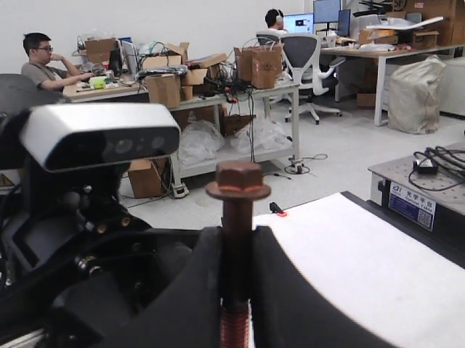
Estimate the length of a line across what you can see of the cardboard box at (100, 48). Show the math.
Physical size ~ 22.0 cm
Opposite edges: (100, 40), (102, 63)
Size in the image = sqrt((102 - 100)**2 + (63 - 40)**2) = 23 px
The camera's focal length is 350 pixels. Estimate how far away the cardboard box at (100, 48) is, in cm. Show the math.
Depth = focal length * physical size / size in the image = 350 * 22.0 / 23 = 334.8 cm
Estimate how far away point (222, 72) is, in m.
2.604
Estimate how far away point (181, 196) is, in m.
2.474
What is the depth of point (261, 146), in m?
2.767
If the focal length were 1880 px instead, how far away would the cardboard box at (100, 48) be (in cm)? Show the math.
Depth = focal length * physical size / size in the image = 1880 * 22.0 / 23 = 1798.3 cm
